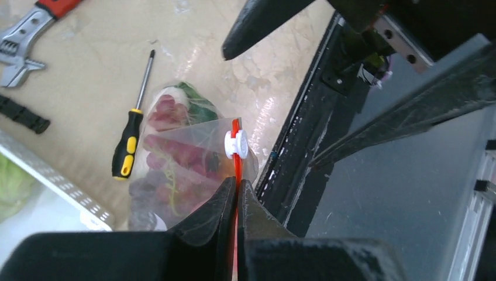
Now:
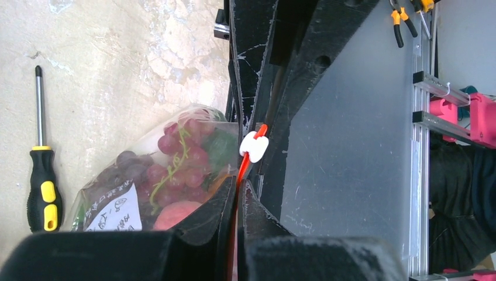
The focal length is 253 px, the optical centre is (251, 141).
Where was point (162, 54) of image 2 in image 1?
[245, 62]
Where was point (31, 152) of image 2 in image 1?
[129, 112]
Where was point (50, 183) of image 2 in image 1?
[134, 139]
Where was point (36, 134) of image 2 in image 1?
[136, 100]
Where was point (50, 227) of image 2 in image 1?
[124, 172]
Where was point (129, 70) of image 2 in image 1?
[215, 68]
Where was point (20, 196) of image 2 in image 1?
[112, 143]
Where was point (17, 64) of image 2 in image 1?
[140, 45]
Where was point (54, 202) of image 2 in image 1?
[132, 154]
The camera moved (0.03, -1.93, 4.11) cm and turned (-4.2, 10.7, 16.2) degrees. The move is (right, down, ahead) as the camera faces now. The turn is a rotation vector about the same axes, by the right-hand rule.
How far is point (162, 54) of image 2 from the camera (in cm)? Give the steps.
In image 1: (245, 62)
Lens distortion: small
Without the rotation = (245, 62) rotated by (4.2, -10.7, -16.2) degrees = (171, 51)
Parallax in x = 171 - 162 = 9 px, too small to triangulate
Depth by eye ≈ 37.8 cm
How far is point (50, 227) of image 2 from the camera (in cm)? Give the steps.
In image 1: (124, 172)
Lens distortion: small
Without the rotation = (124, 172) rotated by (4.2, -10.7, -16.2) degrees = (74, 201)
Parallax in y = 201 - 227 = -26 px
Pixels from centre = 201 - 141 = 60 px
Depth = (focal length * move down - pixels from centre * move ahead) / parallax = (253 * (-1.93) - 60 * 4.11) / (-26) = (-488.29 - 246.6) / (-26) = -734.89 / (-26) = 28.3 cm
